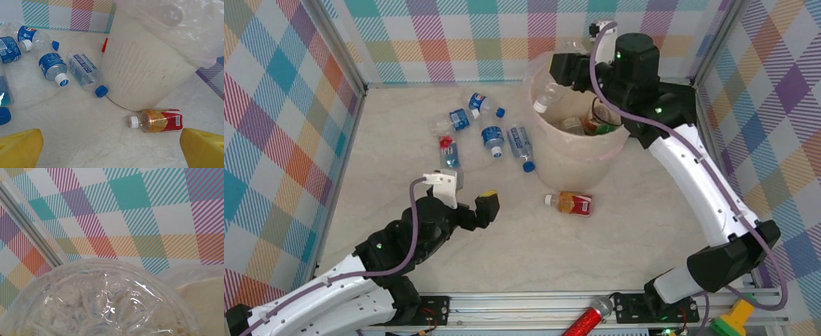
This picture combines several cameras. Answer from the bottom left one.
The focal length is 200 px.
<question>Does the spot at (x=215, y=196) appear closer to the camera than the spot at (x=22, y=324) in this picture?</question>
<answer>No.</answer>
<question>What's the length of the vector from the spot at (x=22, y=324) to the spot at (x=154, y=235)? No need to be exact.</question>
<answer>Close to 0.52 meters.</answer>
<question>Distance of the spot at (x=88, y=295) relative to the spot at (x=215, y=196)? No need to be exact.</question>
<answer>That's roughly 0.42 meters.</answer>
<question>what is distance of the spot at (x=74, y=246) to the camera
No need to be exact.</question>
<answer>Roughly 0.78 meters.</answer>
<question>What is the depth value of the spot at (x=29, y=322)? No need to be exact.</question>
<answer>0.07 meters from the camera.</answer>
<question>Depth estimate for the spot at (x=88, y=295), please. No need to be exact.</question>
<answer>It's roughly 0.08 meters from the lens.</answer>
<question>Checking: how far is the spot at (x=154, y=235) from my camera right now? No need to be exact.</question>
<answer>Looks like 0.57 meters.</answer>
